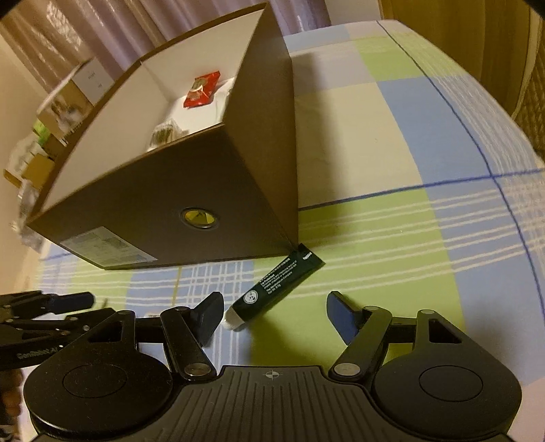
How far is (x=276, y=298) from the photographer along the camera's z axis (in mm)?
173

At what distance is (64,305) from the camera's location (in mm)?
182

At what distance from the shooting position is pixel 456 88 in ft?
0.684

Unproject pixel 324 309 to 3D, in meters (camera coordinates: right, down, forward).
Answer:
(0.035, 0.050, 0.162)

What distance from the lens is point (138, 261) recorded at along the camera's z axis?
0.712ft

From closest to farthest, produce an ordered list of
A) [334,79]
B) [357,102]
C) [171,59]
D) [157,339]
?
[157,339] → [357,102] → [334,79] → [171,59]

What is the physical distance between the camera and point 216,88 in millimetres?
369

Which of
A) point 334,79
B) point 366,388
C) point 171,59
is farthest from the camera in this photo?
point 171,59

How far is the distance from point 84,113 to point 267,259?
47.4 cm

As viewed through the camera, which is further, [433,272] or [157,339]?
[433,272]

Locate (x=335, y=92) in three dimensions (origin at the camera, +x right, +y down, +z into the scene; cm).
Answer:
(7.7, -17.3, 26.6)

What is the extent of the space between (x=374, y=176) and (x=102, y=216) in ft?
0.696

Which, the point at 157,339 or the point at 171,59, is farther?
the point at 171,59

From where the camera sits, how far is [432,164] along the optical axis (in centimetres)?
18.1

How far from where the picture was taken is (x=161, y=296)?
8.36 inches

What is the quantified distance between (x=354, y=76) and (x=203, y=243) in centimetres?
28.3

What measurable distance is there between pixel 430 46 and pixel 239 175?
1.379ft

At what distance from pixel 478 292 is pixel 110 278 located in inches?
13.77

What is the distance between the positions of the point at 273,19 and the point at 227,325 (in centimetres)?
36.4

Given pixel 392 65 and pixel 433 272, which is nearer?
pixel 433 272

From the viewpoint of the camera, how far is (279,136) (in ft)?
0.573

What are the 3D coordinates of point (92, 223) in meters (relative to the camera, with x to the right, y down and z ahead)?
(-0.134, -0.009, 0.156)

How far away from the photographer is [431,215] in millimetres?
164
